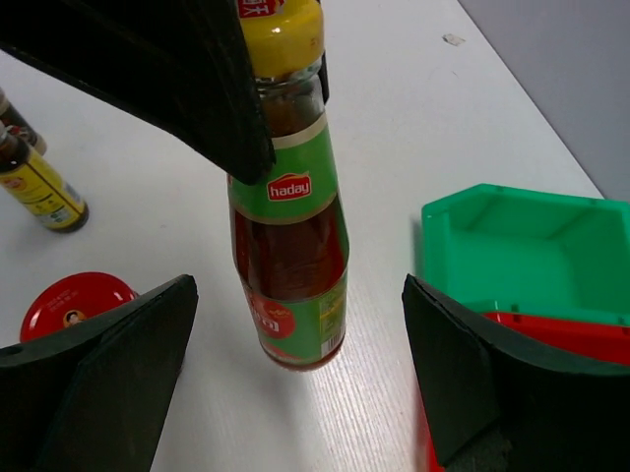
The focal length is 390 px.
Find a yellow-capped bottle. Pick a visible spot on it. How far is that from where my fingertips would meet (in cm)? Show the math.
Where the fingertips would meet: at (299, 284), depth ≈ 14.9 cm
Yellow-capped bottle: at (27, 176), depth ≈ 31.4 cm
Forward = object depth - fingertip depth = 31.4 - 14.9 = 16.5 cm
Right of the fingertips ≈ -23.1 cm
Down from the fingertips ≈ -7.0 cm
Distance = sqrt(forward^2 + right^2 + down^2) = sqrt(16.5^2 + (-23.1)^2 + (-7.0)^2) = 29.2 cm
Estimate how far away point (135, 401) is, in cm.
9.9
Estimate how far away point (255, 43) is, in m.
0.095
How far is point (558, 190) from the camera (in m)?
0.454
